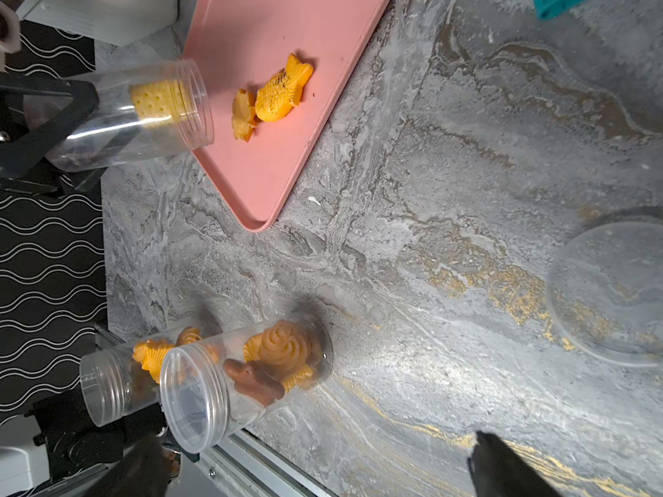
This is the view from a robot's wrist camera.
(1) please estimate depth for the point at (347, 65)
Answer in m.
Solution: It's about 0.256 m away.
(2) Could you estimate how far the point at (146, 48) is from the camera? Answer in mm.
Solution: It's about 471 mm away.
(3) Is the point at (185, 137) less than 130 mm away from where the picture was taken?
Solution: no
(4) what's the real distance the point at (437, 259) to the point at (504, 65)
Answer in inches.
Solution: Best guess: 4.4 in.
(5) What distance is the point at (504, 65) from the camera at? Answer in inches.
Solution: It's about 7.9 in away.
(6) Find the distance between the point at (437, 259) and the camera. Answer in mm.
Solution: Its depth is about 232 mm.
